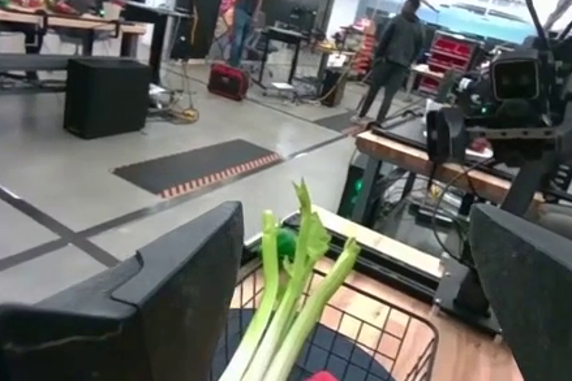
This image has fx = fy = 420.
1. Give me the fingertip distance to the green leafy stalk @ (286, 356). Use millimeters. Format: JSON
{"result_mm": 386}
